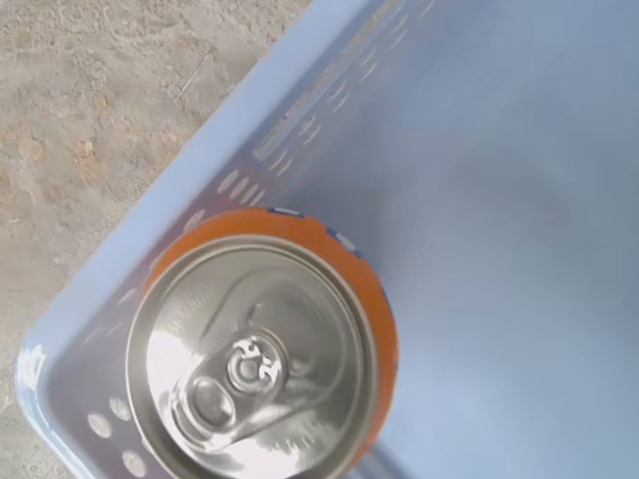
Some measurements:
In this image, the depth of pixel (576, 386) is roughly 9.7 in.
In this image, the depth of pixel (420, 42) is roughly 9.7 in.
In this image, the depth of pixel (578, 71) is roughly 9.5 in.
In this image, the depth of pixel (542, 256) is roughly 9.6 in.
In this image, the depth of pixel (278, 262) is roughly 5.4 in.
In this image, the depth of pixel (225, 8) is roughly 10.0 in.
